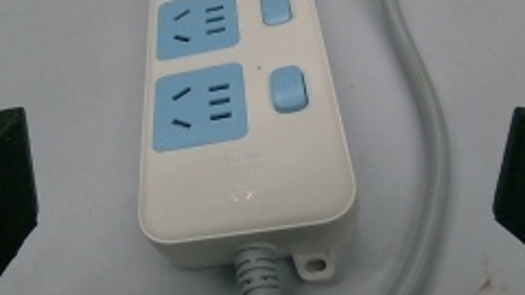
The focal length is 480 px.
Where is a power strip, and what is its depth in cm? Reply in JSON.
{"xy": [248, 178], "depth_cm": 15.3}
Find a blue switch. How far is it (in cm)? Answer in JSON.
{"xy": [289, 90], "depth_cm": 16.5}
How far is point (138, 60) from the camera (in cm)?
23.6
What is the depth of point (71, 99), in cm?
23.2
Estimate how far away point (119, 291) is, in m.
0.174
